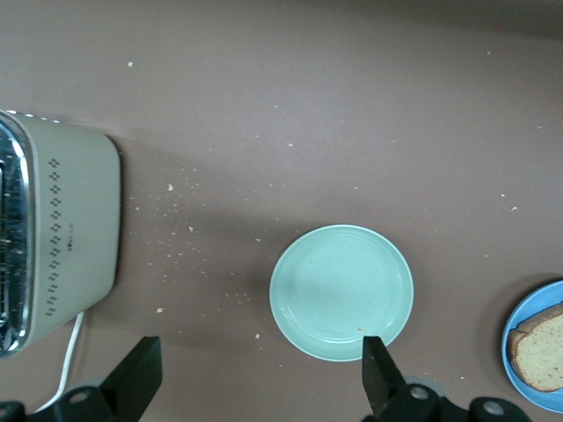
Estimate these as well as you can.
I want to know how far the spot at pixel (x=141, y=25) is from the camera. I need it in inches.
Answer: Maybe 18.1 inches.
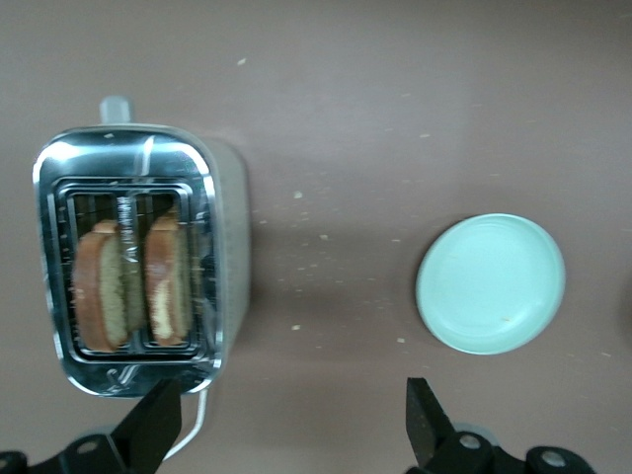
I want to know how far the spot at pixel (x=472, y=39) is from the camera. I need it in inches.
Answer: Maybe 18.7 inches.
